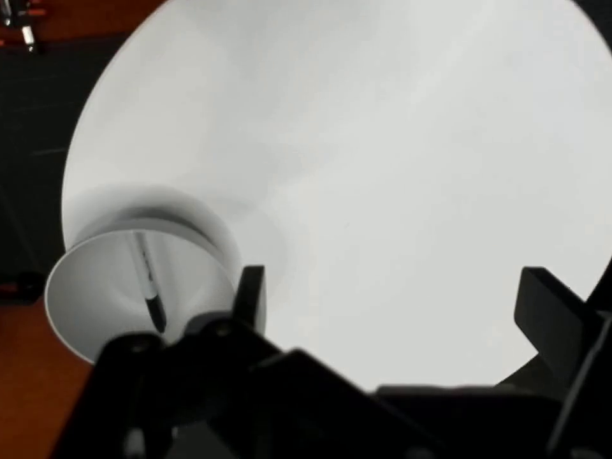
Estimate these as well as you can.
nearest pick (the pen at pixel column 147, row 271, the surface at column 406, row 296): The pen at pixel column 147, row 271.
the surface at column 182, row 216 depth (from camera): 46.0 cm.
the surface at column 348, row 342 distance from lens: 57.5 cm.
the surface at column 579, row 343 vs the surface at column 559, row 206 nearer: The surface at column 579, row 343.
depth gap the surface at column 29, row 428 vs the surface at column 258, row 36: 123.1 cm.
